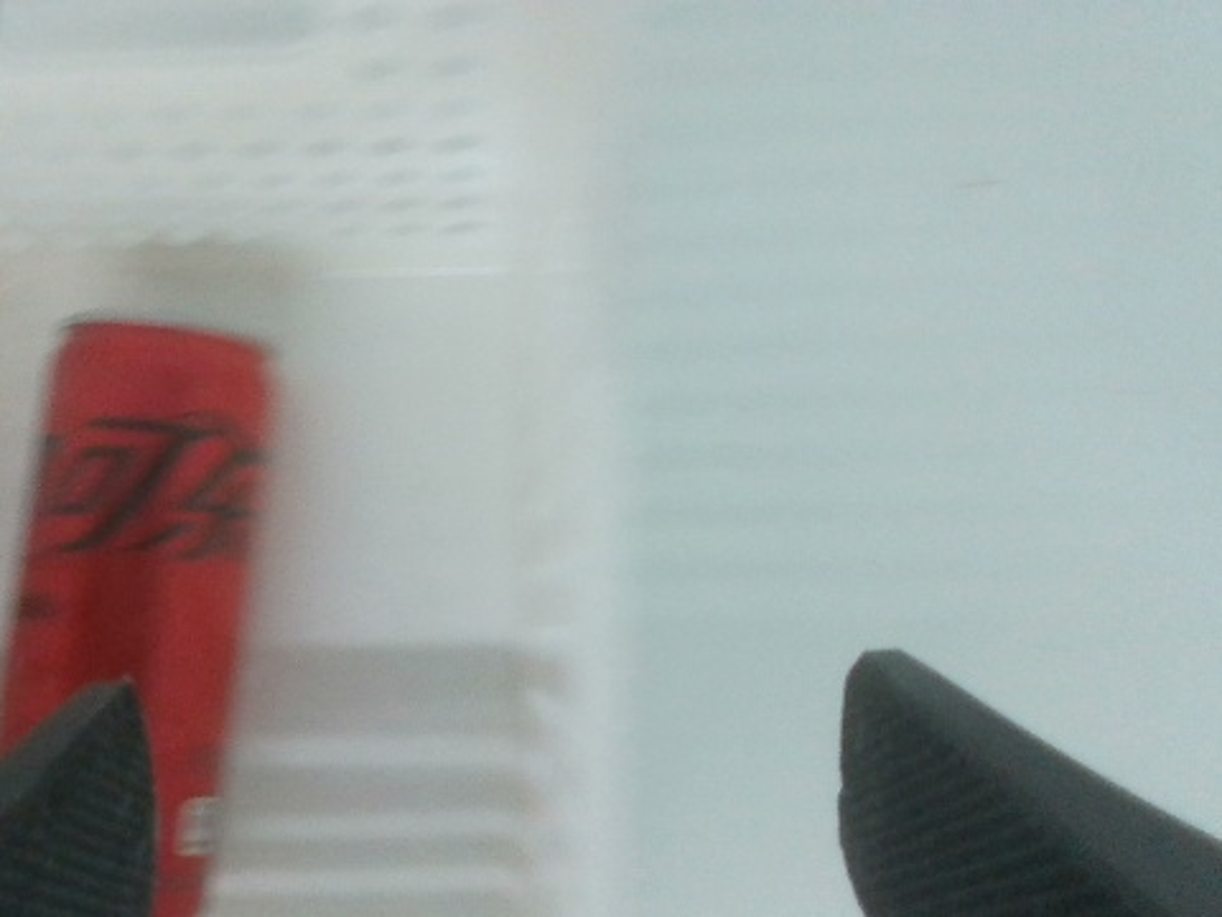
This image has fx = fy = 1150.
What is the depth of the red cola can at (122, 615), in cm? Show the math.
Real size ~ 4.7 cm
Endpoints: (18, 601), (240, 631)
Apparent size = sqrt((240 - 18)**2 + (631 - 601)**2) = 224 px
Distance from the camera = focal length * real size / apparent size = 1150 * 4.7 / 224 = 24.1 cm
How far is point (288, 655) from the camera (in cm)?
29.5
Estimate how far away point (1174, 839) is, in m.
0.081
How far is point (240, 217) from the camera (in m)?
0.290
